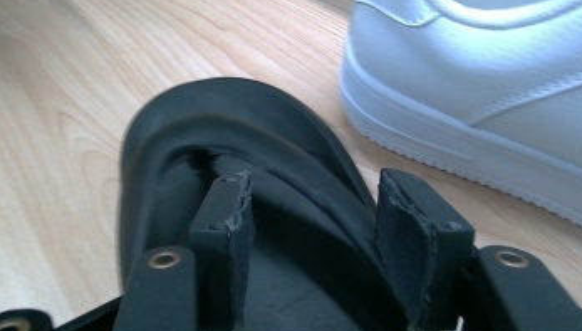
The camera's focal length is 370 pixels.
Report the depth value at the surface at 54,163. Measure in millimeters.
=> 221 mm.
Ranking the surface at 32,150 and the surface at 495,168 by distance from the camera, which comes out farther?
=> The surface at 32,150.
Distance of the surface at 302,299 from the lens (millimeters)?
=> 119 mm.
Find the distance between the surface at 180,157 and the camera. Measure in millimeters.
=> 177 mm.
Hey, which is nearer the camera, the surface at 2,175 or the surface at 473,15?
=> The surface at 473,15.
